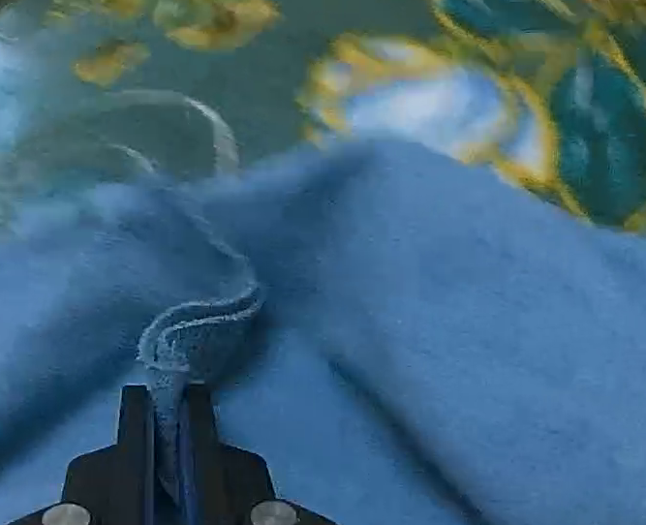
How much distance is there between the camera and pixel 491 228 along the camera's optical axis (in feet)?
0.406

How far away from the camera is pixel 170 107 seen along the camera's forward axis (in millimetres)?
207

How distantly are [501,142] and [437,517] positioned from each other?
10.3cm

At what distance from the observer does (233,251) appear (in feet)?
0.449

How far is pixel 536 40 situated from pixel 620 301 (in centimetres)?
10.1

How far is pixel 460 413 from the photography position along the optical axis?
113 millimetres

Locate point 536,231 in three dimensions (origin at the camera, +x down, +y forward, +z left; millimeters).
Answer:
(-6, 124, -47)

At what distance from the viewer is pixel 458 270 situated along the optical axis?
0.123 meters

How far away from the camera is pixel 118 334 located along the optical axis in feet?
0.456

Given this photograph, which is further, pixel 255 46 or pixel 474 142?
pixel 255 46

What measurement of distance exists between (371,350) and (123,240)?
0.210 feet

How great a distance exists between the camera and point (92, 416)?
142 millimetres

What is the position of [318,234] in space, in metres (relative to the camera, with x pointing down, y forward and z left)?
(-0.006, 0.135, 0.001)

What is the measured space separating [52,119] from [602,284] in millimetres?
210

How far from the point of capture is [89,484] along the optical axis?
0.282 feet

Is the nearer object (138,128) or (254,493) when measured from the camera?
(254,493)

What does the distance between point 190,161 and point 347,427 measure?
0.349ft

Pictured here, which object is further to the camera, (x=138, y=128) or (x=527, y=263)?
(x=138, y=128)

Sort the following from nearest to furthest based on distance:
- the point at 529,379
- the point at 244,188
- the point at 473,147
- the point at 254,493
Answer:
the point at 254,493 → the point at 529,379 → the point at 244,188 → the point at 473,147

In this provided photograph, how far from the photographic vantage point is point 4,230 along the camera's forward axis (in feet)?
0.649

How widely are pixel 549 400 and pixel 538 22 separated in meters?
0.133

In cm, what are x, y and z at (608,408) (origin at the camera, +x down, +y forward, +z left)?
(2.8, 10.6, -5.9)

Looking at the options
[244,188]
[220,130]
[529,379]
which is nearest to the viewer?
[529,379]
